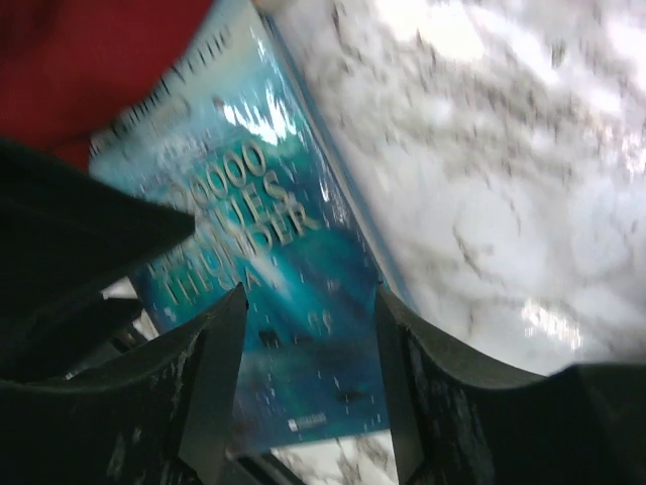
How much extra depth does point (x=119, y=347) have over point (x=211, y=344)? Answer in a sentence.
Relative to point (x=211, y=344), point (x=119, y=347) is further back by 20.3cm.
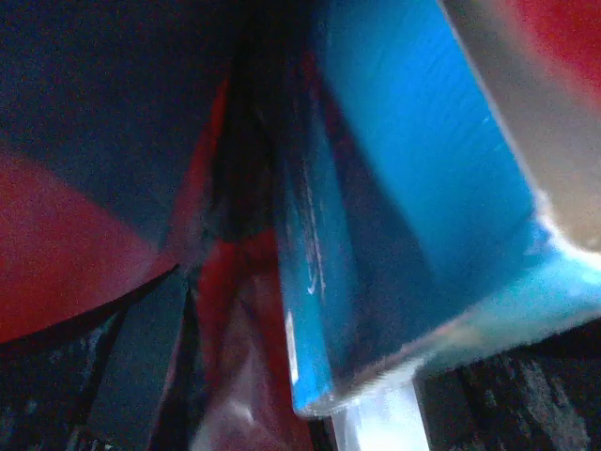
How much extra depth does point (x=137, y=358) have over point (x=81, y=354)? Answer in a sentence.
Relative to point (x=81, y=354), point (x=137, y=358) is further back by 2.6cm.
